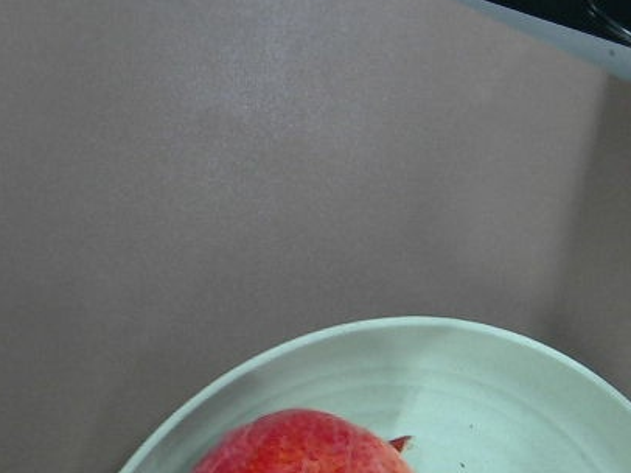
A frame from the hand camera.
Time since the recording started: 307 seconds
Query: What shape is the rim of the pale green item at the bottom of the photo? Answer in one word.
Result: Round
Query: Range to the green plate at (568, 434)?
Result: 256 millimetres
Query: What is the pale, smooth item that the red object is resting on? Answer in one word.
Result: Plate
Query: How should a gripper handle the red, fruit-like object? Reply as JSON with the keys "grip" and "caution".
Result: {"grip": "close gently around its sides", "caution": "avoid squeezing hard, as it may bruise or roll"}
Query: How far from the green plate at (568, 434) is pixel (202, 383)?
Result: 128 millimetres
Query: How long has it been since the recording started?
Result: It has been 307 seconds since the recording started.
